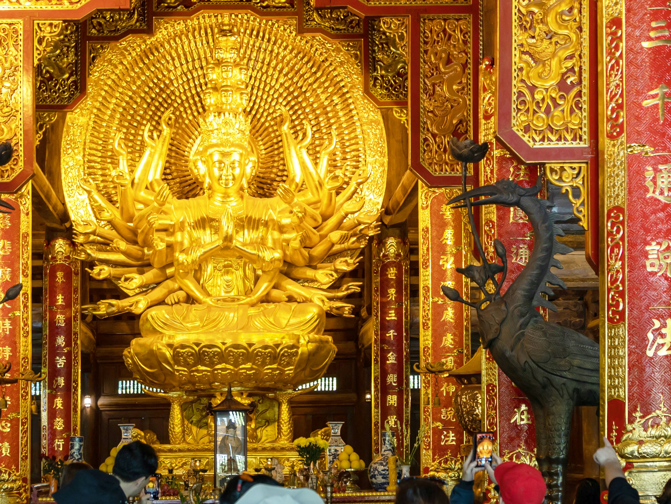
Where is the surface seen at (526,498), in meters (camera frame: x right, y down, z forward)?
(0.53, 0.69, 4.56)

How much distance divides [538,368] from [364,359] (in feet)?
24.8

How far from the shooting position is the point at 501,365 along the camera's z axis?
691cm

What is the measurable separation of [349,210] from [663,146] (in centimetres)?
601

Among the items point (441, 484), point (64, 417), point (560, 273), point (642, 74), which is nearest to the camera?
point (441, 484)

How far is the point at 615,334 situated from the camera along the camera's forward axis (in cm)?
644

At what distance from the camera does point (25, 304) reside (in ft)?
34.5

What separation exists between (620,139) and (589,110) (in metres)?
0.26

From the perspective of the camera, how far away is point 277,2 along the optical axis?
1180cm

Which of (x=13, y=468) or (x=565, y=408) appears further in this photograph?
(x=13, y=468)

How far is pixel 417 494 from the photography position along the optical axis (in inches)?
132

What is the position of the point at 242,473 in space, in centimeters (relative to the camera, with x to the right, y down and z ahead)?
(-54, 126, 912)

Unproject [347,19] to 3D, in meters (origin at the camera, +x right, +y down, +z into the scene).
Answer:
(0.09, -1.72, 11.68)

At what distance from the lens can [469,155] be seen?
750 centimetres

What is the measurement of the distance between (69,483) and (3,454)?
747 cm

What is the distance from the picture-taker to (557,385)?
6753 millimetres

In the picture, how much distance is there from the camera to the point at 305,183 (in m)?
12.4

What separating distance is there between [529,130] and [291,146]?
19.2 ft

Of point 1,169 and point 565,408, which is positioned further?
point 1,169

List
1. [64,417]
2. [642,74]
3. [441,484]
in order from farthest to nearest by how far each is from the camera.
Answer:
[64,417]
[642,74]
[441,484]

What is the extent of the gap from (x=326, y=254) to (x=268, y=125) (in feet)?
3.71

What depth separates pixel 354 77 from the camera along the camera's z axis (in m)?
11.8

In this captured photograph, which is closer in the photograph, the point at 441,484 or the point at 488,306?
the point at 441,484
